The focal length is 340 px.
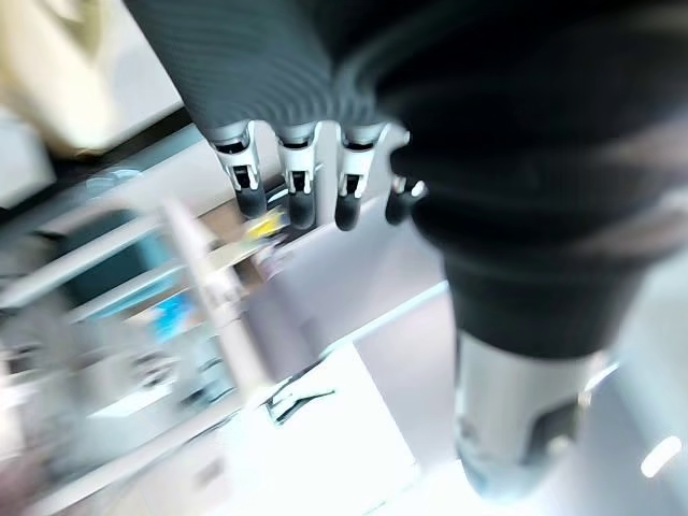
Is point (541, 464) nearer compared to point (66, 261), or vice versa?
point (541, 464)

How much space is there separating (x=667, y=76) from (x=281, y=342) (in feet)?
3.616

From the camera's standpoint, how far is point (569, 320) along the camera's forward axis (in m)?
0.052

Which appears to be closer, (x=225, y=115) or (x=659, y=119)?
(x=659, y=119)

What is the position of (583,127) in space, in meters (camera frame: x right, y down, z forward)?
(0.029, -0.019, 0.041)

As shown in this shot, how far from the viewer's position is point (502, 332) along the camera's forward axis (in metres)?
0.057

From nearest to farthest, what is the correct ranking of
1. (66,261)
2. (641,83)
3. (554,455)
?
(641,83) → (554,455) → (66,261)

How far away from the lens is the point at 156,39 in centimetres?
5.9

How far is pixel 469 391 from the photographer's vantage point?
0.216 ft

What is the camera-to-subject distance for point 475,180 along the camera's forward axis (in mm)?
51

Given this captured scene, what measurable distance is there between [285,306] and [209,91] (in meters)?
1.068

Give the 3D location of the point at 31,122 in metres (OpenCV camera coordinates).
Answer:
(-0.218, -0.106, 0.225)

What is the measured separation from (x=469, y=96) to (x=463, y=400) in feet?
0.178

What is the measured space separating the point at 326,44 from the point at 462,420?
72mm

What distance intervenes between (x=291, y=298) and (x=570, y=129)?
3.627 ft

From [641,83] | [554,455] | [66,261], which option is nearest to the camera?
[641,83]

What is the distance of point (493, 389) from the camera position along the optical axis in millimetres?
62

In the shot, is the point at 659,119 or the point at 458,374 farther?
the point at 458,374

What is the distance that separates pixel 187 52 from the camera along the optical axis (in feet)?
0.199

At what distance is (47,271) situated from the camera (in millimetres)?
935

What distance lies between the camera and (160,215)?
979mm

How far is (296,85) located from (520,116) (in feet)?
0.135

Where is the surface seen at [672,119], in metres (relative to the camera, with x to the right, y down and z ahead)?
(0.038, -0.019, 0.039)
